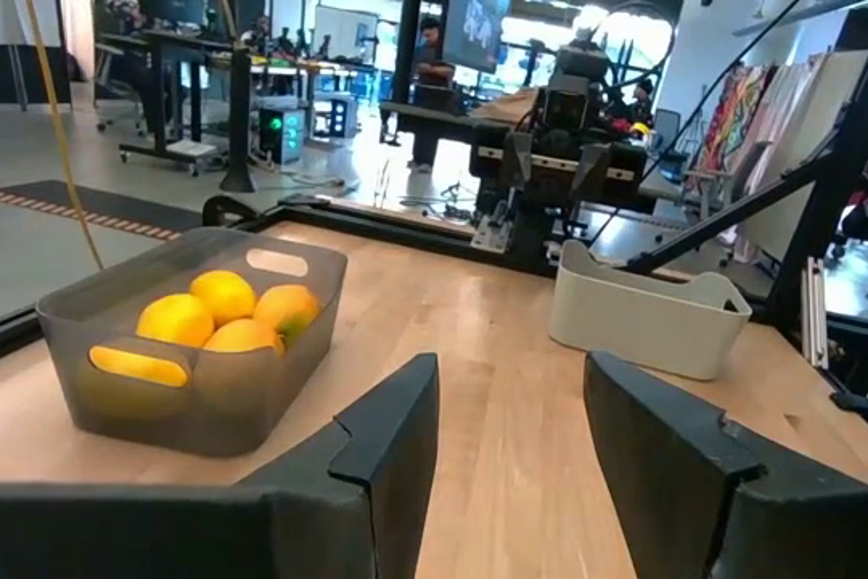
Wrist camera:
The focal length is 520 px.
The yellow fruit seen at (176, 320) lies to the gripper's left.
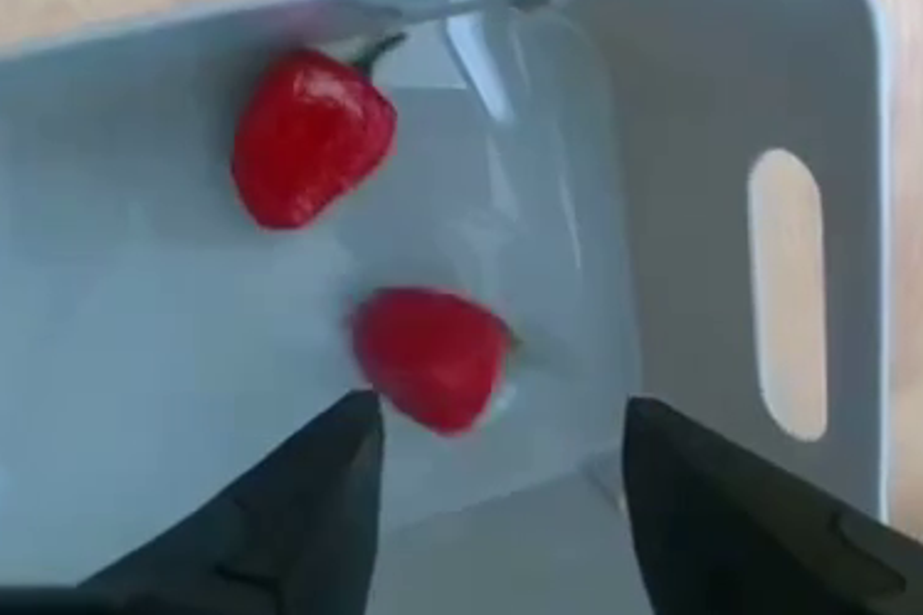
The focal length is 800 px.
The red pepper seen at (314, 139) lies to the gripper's left.
